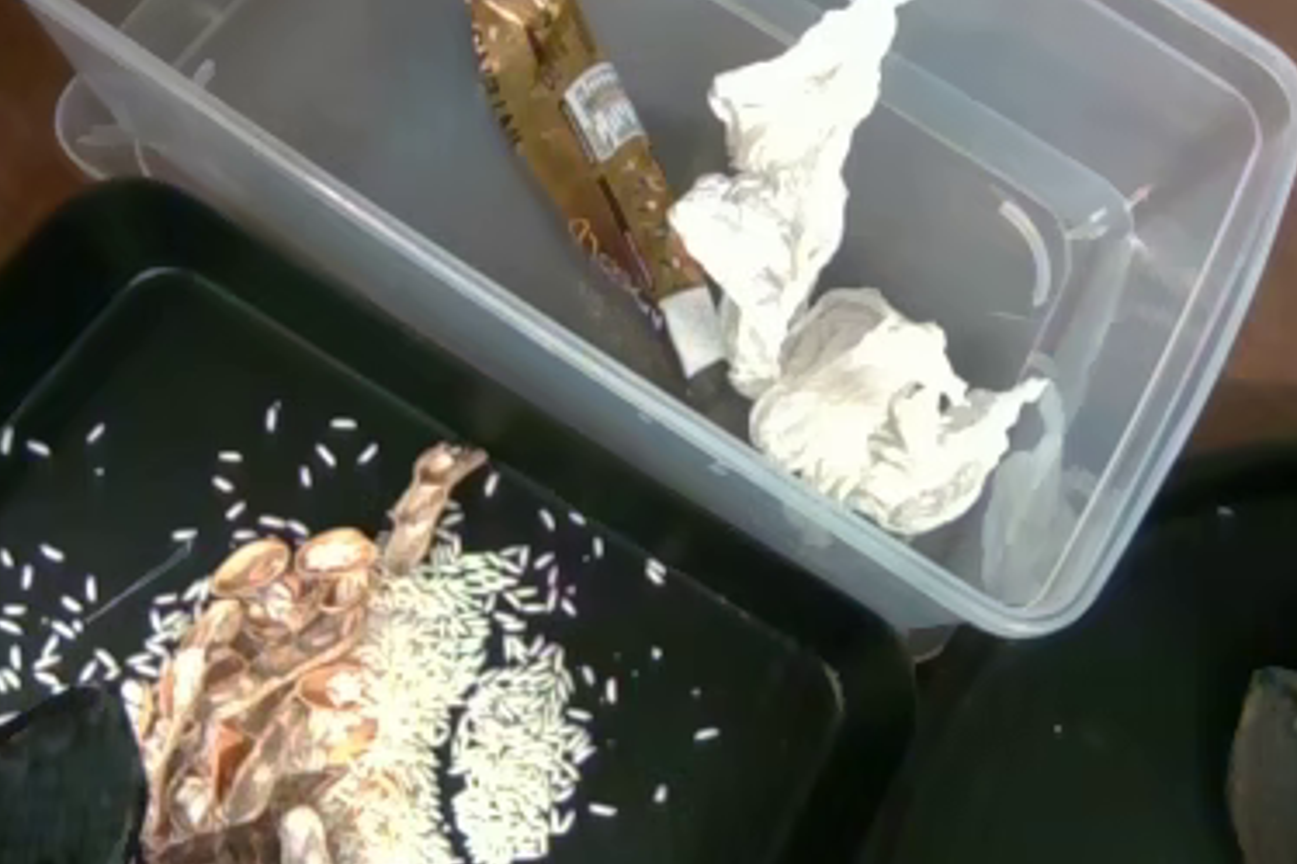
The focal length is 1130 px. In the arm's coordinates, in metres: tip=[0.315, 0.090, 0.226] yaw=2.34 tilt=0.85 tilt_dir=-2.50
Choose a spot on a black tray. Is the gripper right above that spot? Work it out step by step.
Black tray: pixel (150, 324)
Going straight down, the gripper lands at: (567, 779)
Error right in the image ≈ -0.131 m
Error up in the image ≈ 0.124 m
Image right, in the arm's axes = (cos(yaw), sin(yaw)) = (cos(2.34), sin(2.34)) = (-0.696, 0.718)
Image up, in the arm's axes = (-sin(yaw), cos(yaw)) = (-0.718, -0.696)
Move = error right × image right + error up × image up = -0.131 × (-0.696, 0.718) + 0.124 × (-0.718, -0.696) = (0.002, -0.180) m
Goal = tip + move = (0.315, 0.090) + (0.002, -0.180) = (0.317, -0.090) m
Distance to move = √(0.002² + (-0.180)²) = 0.180 m
Lined up (within 0.02 m)? 0.180 ≥ 0.02, so no
